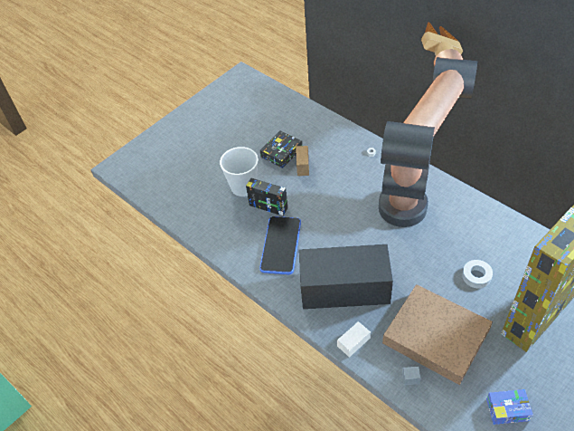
Question: What distance separates the surface at (283, 258) from the camera? Answer in a sentence.
Answer: Measured from the camera, the surface at (283, 258) is 4.8 feet away.

Question: I want to know how far the block at (411, 376) is from the camera. Answer in a sentence.
Answer: The block at (411, 376) appears at a camera distance of 4.0 feet.

Question: The surface at (517, 203) nearer to the lens than the surface at (486, 254)? Answer yes or no.
Answer: No.

Question: Camera distance of the box at (267, 196)? Answer in a sentence.
Answer: The estimated depth of the box at (267, 196) from the camera is 4.9 feet.

Question: The surface at (75, 328) and the surface at (392, 124): which of them is farther from the lens? Answer in a sentence.
Answer: Of the surface at (75, 328) and the surface at (392, 124), the more remote from the camera is the surface at (75, 328).

Question: Depth of the surface at (323, 371) from the viewer? Answer in a sentence.
Answer: The surface at (323, 371) sits 7.5 feet from the camera.

Question: Kindly provide the distance between the box at (267, 196) and the block at (411, 376). Reply in plain English.
Answer: Straight-line distance, the box at (267, 196) to the block at (411, 376): 1.7 feet.

Question: At what distance from the camera does the surface at (516, 333) appear? Answer in a sentence.
Answer: In camera coordinates, the surface at (516, 333) has a depth of 4.1 feet.

